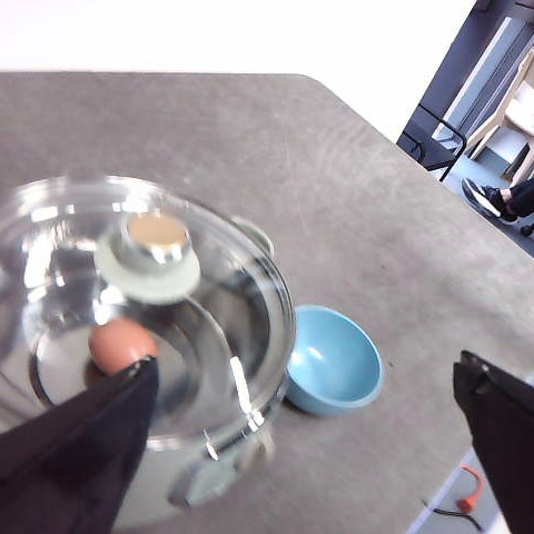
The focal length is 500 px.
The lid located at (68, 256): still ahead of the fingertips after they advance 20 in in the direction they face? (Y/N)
N.
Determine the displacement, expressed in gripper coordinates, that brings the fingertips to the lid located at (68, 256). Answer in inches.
7.7 in to the left, then 2.6 in down, then 11.0 in forward.
